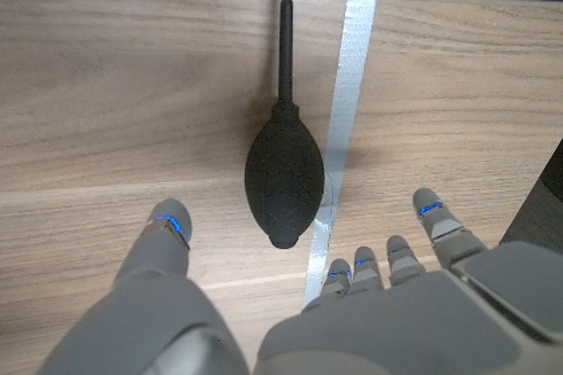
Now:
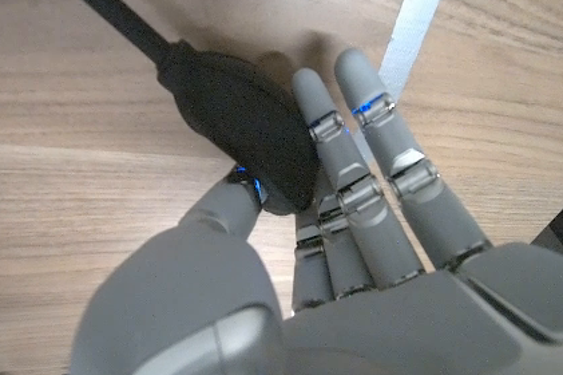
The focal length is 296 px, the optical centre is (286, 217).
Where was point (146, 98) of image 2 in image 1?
[156, 140]
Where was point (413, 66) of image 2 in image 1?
[362, 83]
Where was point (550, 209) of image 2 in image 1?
[522, 185]
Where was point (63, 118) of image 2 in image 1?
[97, 163]
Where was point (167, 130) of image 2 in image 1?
[174, 162]
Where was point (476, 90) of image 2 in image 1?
[421, 93]
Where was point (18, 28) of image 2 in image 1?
[63, 105]
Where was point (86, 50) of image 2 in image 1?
[110, 112]
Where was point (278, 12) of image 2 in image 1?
[247, 62]
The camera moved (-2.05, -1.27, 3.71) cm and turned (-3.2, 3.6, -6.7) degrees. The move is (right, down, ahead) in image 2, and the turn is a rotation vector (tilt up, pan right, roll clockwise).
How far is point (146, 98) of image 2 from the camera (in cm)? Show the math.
In image 1: (156, 140)
Lens distortion: small, but non-square pixels can throw off triangulation
Depth by eye ≈ 14.8 cm
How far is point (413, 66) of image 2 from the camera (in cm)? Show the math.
In image 1: (362, 83)
Lens distortion: small, but non-square pixels can throw off triangulation
Depth by eye ≈ 16.1 cm
